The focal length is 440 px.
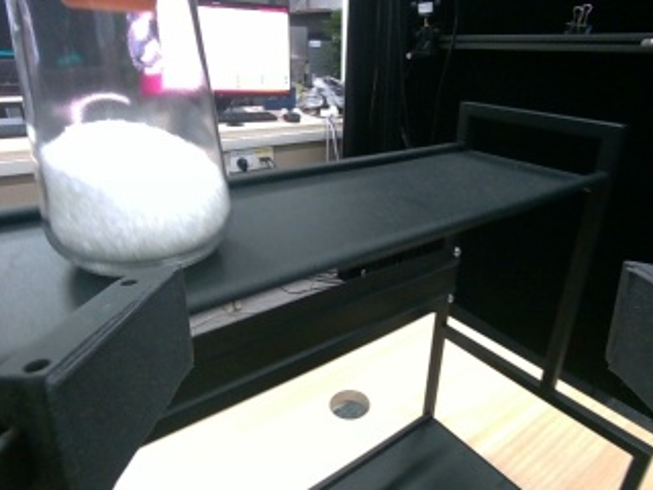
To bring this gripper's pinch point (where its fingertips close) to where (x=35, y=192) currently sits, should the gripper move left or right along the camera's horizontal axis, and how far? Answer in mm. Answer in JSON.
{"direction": "left", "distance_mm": 914}

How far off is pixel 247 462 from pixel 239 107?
1.847m

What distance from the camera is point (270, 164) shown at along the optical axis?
73.79 inches

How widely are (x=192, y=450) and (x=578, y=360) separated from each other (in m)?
1.121

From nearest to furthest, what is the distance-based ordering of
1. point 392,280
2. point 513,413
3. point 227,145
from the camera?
point 392,280, point 513,413, point 227,145

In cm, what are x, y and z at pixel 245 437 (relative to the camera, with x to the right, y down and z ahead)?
(-9.4, 22.9, 53.4)

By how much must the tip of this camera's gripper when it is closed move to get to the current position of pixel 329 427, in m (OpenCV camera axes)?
(-0.014, 0.216, 0.431)

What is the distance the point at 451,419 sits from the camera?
536 mm

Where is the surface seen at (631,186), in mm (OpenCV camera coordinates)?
(743, -142, 1016)

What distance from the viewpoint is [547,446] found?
49.7 centimetres

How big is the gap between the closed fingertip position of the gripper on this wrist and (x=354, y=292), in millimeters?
240

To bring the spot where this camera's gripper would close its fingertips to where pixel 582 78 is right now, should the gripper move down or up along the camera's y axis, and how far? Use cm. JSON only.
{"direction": "up", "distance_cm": 43.0}

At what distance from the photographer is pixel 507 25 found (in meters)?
1.201

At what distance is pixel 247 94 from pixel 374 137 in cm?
71.4

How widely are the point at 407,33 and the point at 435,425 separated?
50.75 inches

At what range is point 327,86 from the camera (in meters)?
2.224

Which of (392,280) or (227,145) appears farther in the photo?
(227,145)

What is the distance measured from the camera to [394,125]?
1.628 m

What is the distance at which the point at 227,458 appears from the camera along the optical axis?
508mm

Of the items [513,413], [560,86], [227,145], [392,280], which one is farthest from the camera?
[227,145]

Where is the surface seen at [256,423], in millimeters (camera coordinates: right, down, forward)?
(-86, 221, 556)

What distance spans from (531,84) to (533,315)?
2.208 ft

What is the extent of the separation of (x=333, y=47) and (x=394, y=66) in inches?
34.55

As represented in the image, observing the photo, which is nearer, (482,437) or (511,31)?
(482,437)

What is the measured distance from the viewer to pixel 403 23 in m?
1.400

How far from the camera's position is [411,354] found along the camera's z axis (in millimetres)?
678

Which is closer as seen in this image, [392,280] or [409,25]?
[392,280]
